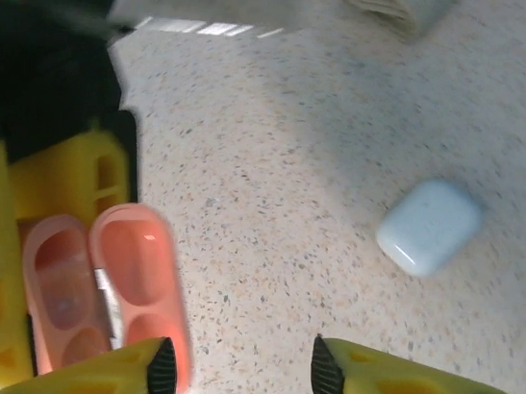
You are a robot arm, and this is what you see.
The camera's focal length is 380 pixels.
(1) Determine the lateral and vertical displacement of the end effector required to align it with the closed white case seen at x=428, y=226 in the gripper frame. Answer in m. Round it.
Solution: Right 0.11 m, down 0.03 m
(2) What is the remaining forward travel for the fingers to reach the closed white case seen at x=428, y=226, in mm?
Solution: Approx. 134 mm
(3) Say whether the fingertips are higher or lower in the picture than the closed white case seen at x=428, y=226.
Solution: Lower
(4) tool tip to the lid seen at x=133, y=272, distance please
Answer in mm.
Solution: Approx. 38 mm
